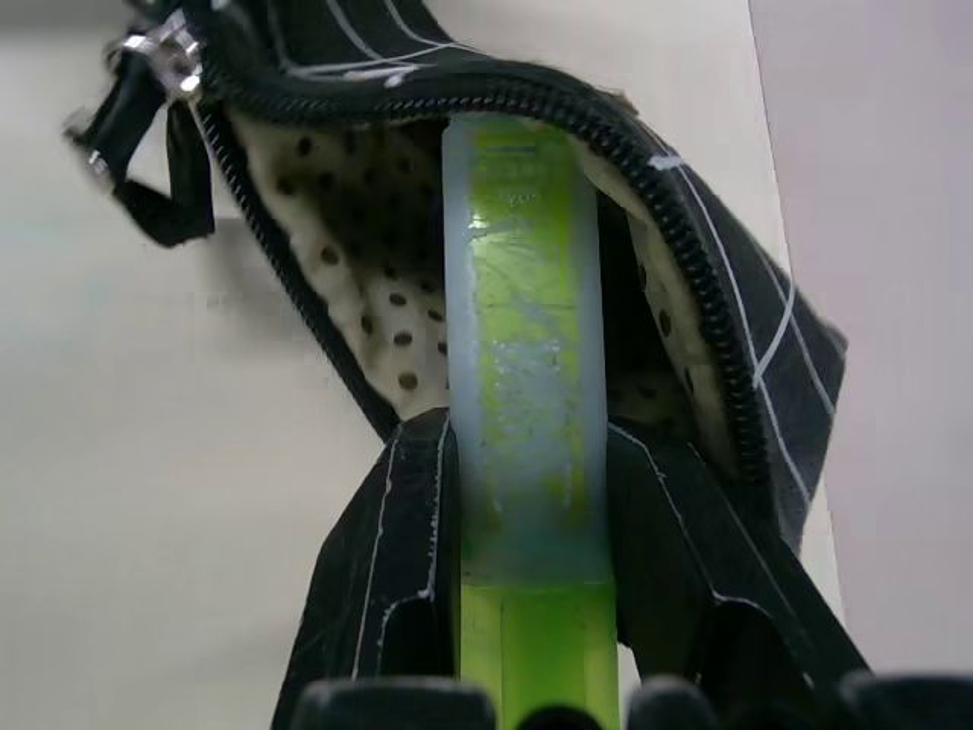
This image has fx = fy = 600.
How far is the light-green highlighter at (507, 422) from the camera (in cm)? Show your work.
Real size ≈ 2.2 cm
Edge pixels: (452, 425), (605, 419)
Apparent size = √((605 − 452)² + (425 − 419)²) = 153 px
Depth = focal length × real size / apparent size = 600 × 2.2 / 153 = 8.6 cm
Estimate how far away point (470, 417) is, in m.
0.087
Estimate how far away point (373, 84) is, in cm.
7.8
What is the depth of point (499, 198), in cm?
8.8
